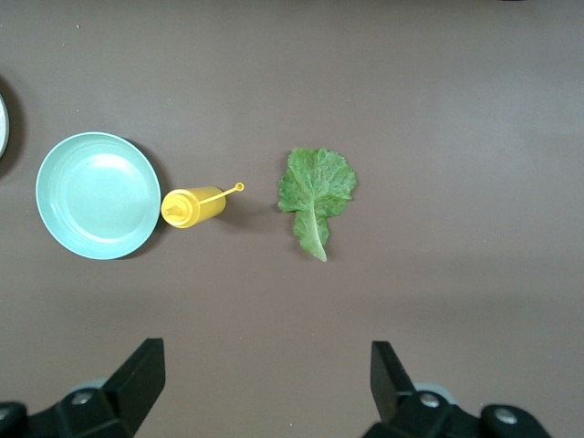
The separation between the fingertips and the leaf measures 39 cm.
